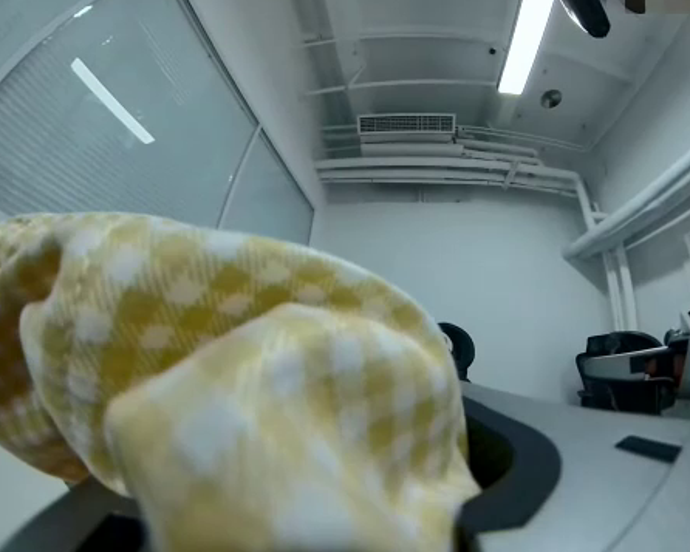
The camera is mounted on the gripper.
Need to know if pixel 226,132 is further from the camera than pixel 469,87.
no
Where along the depth axis is pixel 218,146, counting from the camera? Measure in m. Leave out the unit.
1.13
how far away is pixel 418,121 from the camera in this shot
Measure in m. Leave out the unit.
1.78
What distance separates pixel 226,132 from pixel 313,178? Measure in m. Leave out the unit.
1.26
How far from pixel 475,367 is pixel 259,215? Measure in m. Leave out the unit.
2.19
Depth to pixel 313,178, please. Measure in m. Leave out the unit.
2.35
Pixel 475,367 is less than 1 m from camera, true?
no
